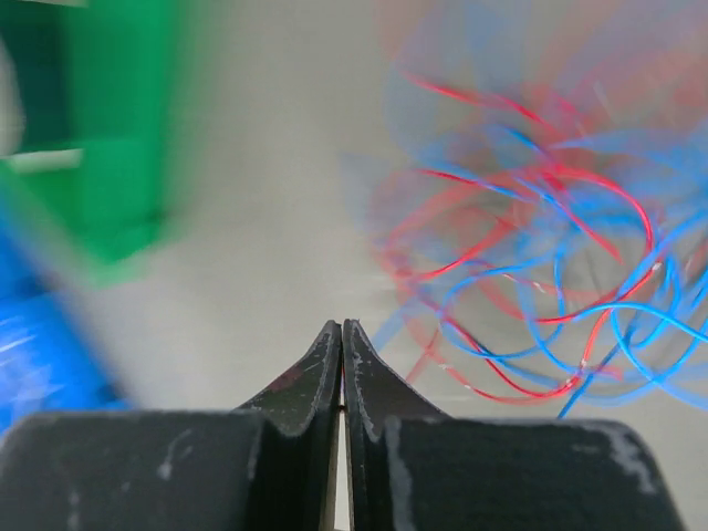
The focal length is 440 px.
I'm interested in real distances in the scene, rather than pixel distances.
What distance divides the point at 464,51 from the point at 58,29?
21.4cm

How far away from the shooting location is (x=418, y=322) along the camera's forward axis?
10.44 inches

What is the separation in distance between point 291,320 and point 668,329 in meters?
0.23

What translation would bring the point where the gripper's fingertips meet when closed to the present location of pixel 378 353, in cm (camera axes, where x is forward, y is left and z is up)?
(14.2, -2.1, -3.6)

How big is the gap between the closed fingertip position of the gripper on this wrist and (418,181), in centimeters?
11.0

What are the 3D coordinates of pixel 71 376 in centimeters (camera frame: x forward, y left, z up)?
(48.7, 32.1, -12.2)

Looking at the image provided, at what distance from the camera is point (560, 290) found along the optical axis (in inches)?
8.44

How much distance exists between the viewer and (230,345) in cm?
37.2

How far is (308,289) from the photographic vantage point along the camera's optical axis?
299 mm

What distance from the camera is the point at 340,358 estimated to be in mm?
108

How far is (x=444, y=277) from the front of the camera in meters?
0.24

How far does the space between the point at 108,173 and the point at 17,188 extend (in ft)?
0.22

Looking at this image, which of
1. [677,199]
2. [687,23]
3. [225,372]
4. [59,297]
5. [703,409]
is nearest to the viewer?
[687,23]

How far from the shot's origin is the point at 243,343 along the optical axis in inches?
14.26

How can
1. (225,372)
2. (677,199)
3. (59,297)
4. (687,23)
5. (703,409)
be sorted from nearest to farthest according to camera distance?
(687,23)
(677,199)
(703,409)
(225,372)
(59,297)

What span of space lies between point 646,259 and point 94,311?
50.6cm

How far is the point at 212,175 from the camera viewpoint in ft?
0.98

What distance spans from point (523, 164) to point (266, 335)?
23.0cm

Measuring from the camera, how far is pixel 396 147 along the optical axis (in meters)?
0.23

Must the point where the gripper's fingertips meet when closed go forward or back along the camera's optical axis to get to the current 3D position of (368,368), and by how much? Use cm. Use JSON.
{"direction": "back", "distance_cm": 4.9}

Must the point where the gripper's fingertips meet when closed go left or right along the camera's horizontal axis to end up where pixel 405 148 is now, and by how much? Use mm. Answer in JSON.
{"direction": "right", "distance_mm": 30}

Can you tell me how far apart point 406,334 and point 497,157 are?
122 mm

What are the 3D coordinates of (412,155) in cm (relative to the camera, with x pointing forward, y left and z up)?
(22.4, -3.0, 5.9)

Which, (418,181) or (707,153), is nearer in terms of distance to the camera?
(707,153)

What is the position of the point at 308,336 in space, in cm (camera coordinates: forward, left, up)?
(31.9, 3.4, -5.0)

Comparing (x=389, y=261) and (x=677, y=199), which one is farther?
(x=389, y=261)

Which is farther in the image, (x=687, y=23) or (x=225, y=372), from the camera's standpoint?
(x=225, y=372)
